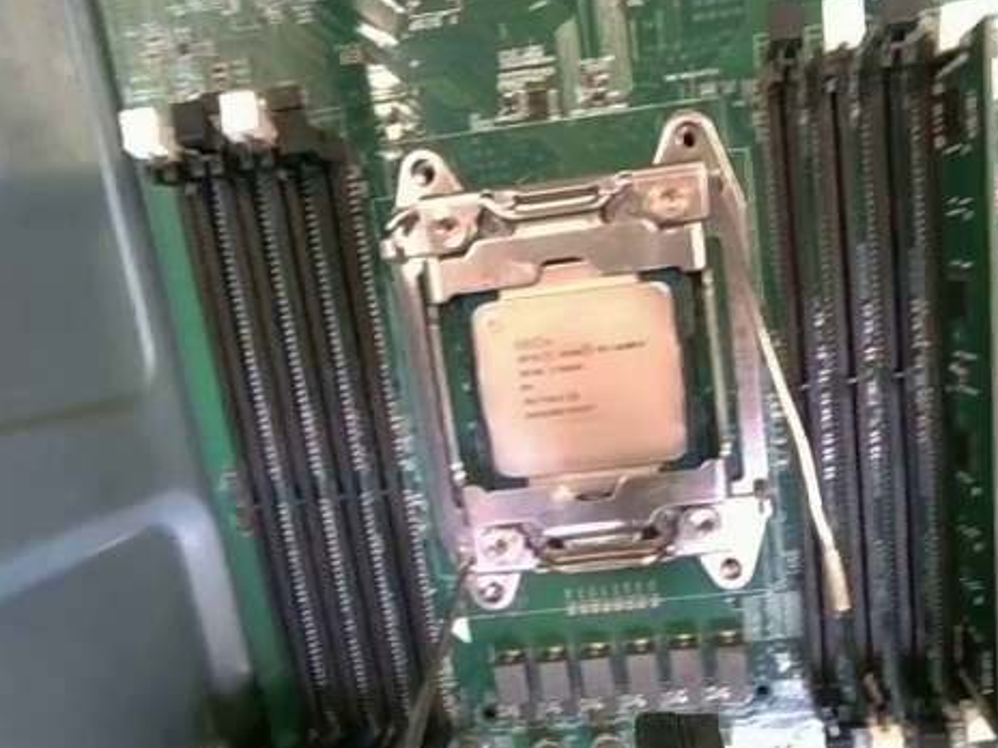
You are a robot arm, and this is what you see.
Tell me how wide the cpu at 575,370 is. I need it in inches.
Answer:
roughly 1.7 in
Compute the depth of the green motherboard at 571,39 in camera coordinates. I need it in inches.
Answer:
roughly 6.7 in
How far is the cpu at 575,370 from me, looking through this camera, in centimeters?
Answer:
roughly 17.9 cm
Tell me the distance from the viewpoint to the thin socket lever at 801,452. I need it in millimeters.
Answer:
roughly 187 mm
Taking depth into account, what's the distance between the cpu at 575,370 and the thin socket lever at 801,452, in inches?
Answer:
roughly 2.1 in
